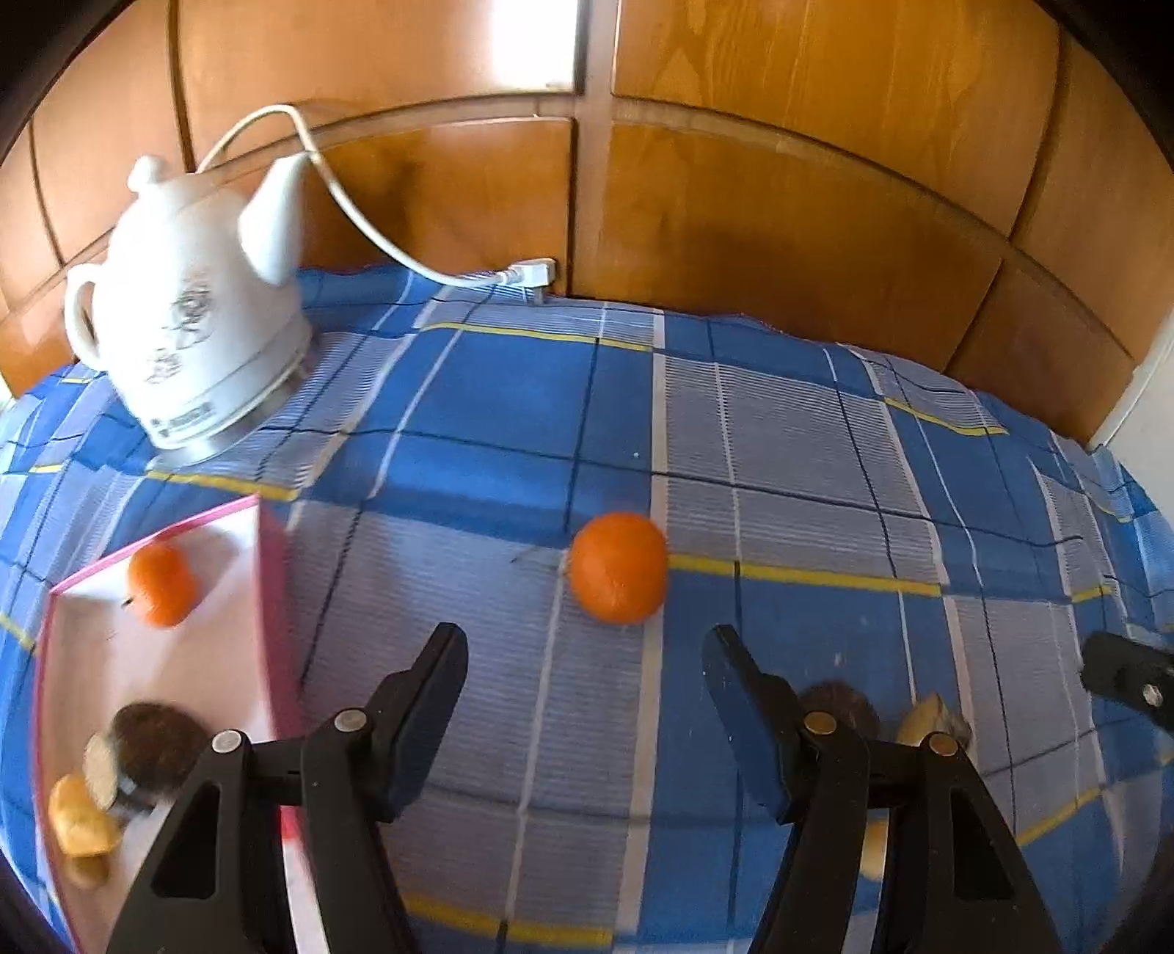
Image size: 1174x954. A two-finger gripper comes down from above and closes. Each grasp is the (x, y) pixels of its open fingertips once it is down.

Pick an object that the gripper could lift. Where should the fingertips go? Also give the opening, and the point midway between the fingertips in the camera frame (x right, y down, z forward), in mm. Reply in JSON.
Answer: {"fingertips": [[541, 561], [686, 606]], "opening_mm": 59, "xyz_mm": [12, 28, 171]}

